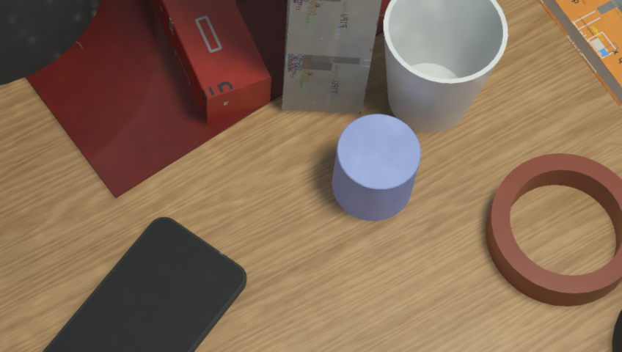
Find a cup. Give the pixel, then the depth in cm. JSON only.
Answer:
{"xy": [440, 53], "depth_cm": 108.1}

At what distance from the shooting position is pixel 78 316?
3.258ft

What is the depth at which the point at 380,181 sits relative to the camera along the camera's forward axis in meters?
0.997

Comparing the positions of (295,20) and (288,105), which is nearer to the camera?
(295,20)

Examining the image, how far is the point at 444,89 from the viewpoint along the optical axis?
995 mm

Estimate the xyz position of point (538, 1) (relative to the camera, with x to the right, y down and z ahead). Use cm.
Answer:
(16.4, -12.7, 112.4)

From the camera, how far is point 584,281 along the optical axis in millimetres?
1005

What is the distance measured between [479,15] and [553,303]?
19.6 cm

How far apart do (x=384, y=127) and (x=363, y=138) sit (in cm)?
1.6

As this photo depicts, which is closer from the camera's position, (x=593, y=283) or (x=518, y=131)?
(x=593, y=283)

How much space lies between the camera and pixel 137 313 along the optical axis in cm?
99.6

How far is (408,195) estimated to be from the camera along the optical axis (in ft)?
3.383

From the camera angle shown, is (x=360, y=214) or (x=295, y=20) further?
(x=360, y=214)

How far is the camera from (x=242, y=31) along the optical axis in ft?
3.453

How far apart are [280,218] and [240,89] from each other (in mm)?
90

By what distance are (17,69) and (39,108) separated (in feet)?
0.101

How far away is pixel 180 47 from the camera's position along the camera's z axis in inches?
41.49

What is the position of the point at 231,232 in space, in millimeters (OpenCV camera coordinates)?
(-53, 38, 1033)
